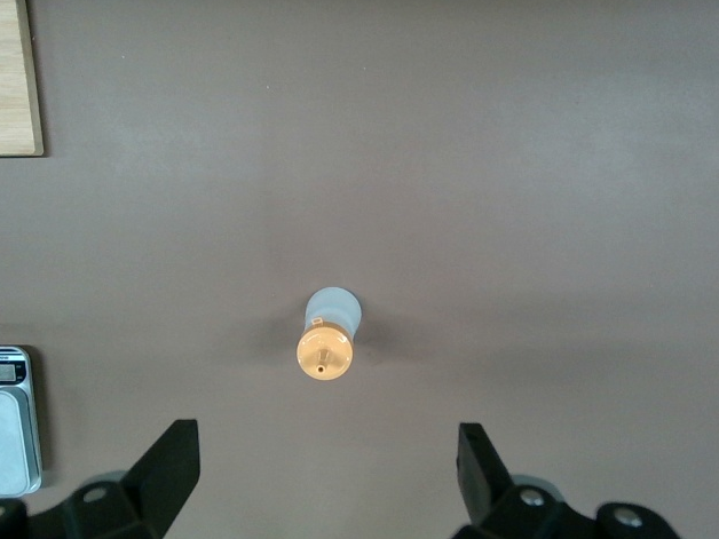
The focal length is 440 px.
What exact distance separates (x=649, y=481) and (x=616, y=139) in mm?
471

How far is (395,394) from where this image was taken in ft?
1.935

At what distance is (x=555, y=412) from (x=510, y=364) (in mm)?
96

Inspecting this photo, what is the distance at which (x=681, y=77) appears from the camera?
53.0 cm

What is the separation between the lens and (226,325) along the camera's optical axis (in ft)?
1.888

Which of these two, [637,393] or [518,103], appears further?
[637,393]

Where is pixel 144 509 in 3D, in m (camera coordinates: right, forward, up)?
(-0.056, 0.115, -0.063)

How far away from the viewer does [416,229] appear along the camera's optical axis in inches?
21.93

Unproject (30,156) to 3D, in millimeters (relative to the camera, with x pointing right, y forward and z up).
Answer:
(-403, 539, 139)

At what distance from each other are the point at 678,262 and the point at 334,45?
51.2 cm

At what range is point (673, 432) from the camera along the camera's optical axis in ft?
1.967

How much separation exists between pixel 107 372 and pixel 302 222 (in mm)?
330

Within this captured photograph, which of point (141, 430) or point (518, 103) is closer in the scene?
point (518, 103)

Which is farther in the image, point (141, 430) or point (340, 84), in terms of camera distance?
point (141, 430)

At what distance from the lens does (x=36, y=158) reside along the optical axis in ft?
1.786

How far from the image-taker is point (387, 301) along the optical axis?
571mm

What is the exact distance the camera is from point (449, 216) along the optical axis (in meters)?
0.555

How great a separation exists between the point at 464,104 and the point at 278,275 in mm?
311

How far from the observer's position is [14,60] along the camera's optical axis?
0.516m

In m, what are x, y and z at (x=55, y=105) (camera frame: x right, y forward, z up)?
(-0.369, 0.535, 0.199)

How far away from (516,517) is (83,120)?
2.045 feet
